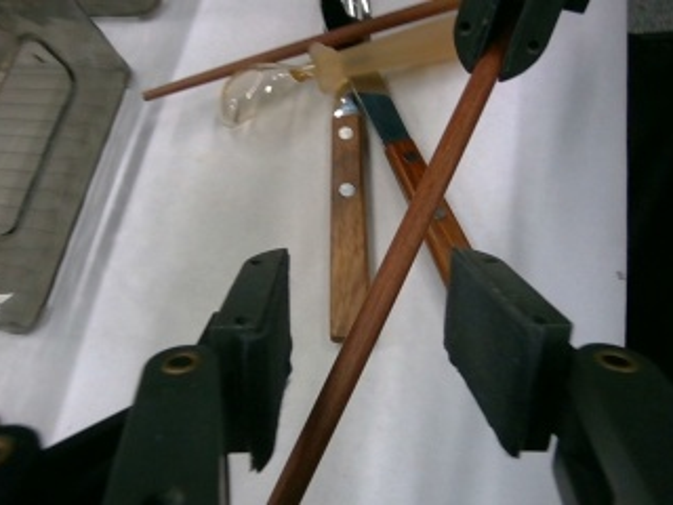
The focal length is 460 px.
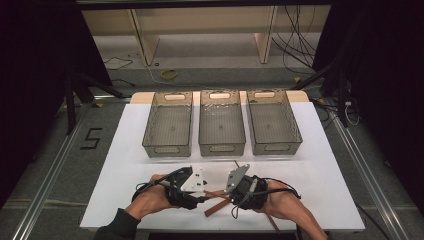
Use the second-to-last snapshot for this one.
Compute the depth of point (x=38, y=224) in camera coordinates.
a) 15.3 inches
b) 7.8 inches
b
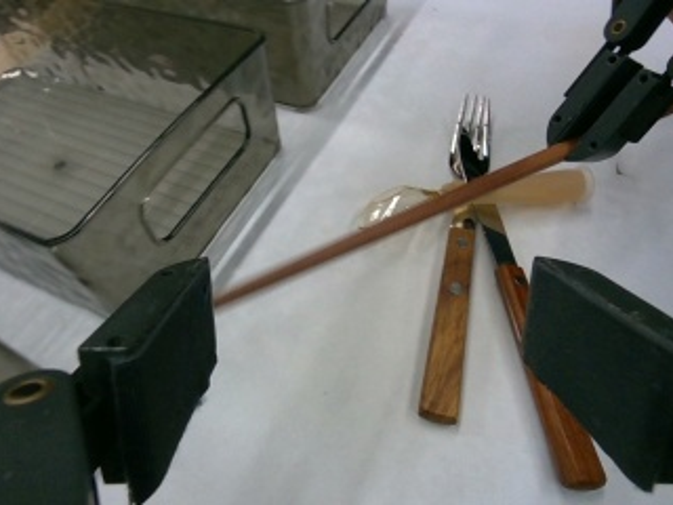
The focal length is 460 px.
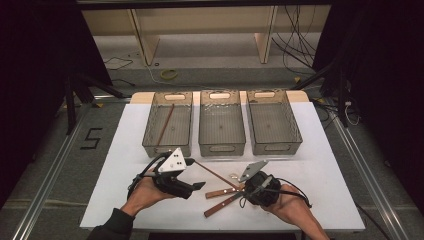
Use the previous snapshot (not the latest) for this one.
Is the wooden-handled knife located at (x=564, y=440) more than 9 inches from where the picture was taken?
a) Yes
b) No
b
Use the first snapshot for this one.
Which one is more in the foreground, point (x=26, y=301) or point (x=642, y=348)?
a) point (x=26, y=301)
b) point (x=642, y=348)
b
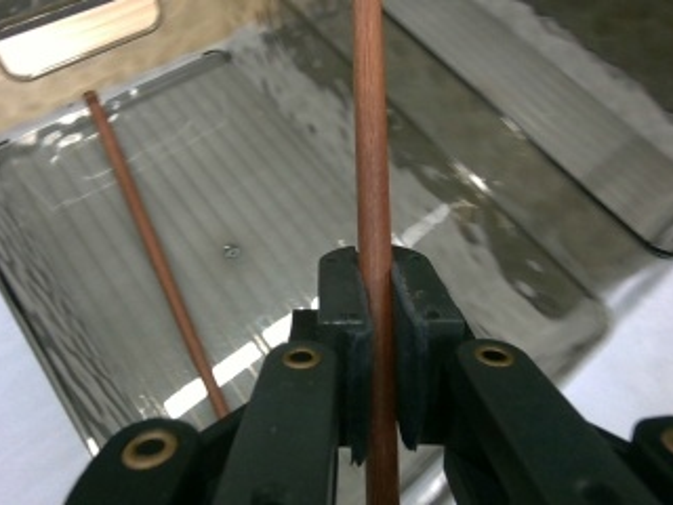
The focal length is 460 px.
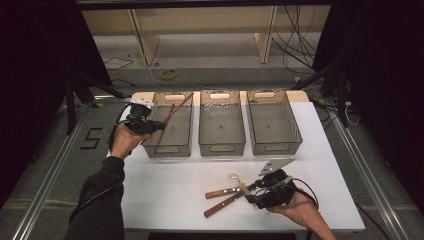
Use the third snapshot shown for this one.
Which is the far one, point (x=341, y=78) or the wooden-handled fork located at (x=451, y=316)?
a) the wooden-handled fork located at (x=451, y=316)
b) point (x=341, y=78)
b
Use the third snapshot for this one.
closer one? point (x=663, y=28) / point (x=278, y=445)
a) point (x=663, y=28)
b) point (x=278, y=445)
b
